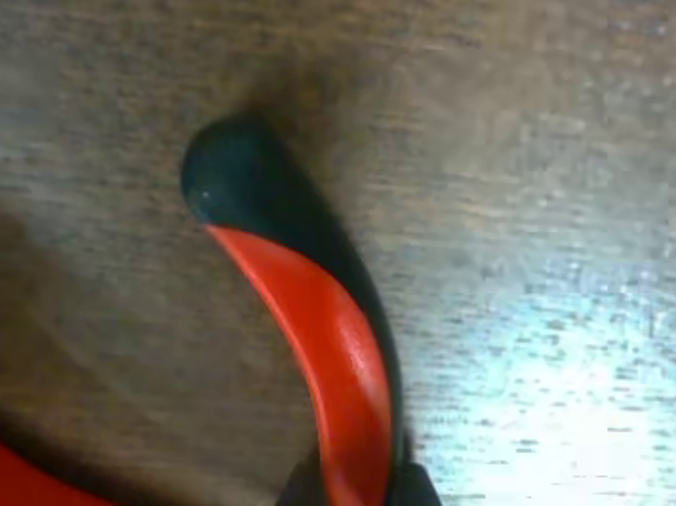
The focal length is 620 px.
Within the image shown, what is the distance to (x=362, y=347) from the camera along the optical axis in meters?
0.082

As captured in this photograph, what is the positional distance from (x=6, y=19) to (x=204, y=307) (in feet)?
0.134

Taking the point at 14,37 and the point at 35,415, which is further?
the point at 35,415

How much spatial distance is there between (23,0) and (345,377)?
59mm

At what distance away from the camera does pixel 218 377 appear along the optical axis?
0.089 m

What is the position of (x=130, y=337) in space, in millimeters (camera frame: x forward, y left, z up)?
(87, 29, -12)

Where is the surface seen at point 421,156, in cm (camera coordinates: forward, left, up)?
(7.6, -1.0, 1.2)

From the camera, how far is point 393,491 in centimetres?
8.5

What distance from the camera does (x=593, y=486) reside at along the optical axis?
3.91 inches

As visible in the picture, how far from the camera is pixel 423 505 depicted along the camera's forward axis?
75 mm

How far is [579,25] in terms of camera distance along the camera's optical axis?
70 mm

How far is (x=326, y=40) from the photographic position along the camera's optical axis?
7.1 cm

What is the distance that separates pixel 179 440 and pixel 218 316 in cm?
2.3

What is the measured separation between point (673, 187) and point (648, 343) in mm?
24

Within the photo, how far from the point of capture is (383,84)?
0.073 meters

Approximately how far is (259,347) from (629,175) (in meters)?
0.054

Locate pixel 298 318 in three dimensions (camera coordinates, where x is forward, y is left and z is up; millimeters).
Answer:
(80, 5, -9)

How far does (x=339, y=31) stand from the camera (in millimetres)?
70

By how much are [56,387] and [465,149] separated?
0.066 meters

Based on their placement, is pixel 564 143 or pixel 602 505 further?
pixel 602 505
